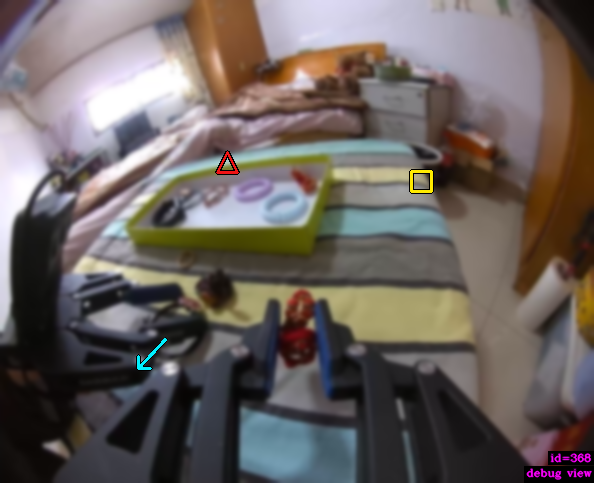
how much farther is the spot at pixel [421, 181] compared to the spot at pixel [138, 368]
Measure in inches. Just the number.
6.5
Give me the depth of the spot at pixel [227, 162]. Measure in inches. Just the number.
16.9
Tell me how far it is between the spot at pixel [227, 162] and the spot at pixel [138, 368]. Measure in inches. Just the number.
16.5
